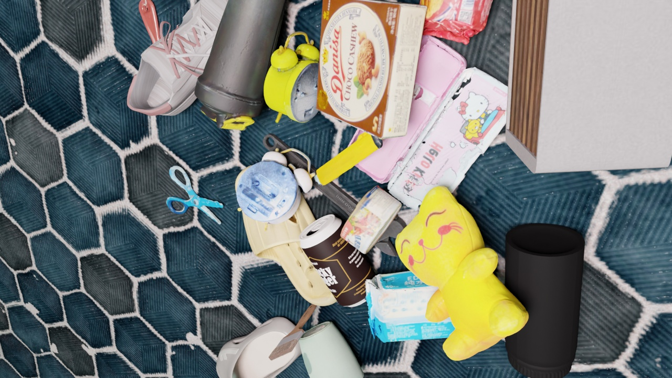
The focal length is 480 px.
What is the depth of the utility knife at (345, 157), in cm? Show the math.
Edge pixels: (315, 180), (376, 136)
Real size parallel to the image plane ≈ 10.1 cm
Size in pixels = √((376 - 315)² + (180 - 136)²) = 75 px
Depth = focal length × real size / size in pixels = 480 × 10.1 / 75 = 64.6 cm
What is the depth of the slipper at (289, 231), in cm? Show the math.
Edge pixels: (273, 161), (312, 304)
Real size parallel to the image plane ≈ 23.3 cm
Size in pixels = √((312 - 273)² + (304 - 161)²) = 148 px
Depth = focal length × real size / size in pixels = 480 × 23.3 / 148 = 75.6 cm
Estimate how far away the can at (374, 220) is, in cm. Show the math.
Edge pixels: (388, 192), (351, 244)
Real size parallel to the image plane ≈ 8.5 cm
Size in pixels = √((388 - 351)² + (244 - 192)²) = 64 px
Depth = focal length × real size / size in pixels = 480 × 8.5 / 64 = 63.8 cm
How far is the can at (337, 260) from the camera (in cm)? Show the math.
Edge pixels: (312, 223), (364, 302)
Real size parallel to the image plane ≈ 14.1 cm
Size in pixels = √((364 - 312)² + (302 - 223)²) = 95 px
Depth = focal length × real size / size in pixels = 480 × 14.1 / 95 = 71.2 cm
